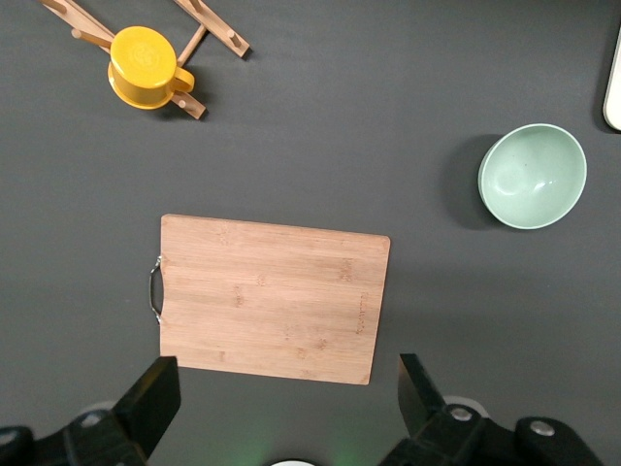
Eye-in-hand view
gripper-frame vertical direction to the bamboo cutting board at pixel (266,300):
down
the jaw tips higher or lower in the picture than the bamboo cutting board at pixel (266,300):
lower
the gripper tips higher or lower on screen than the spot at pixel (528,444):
higher
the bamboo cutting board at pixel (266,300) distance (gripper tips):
0.403m
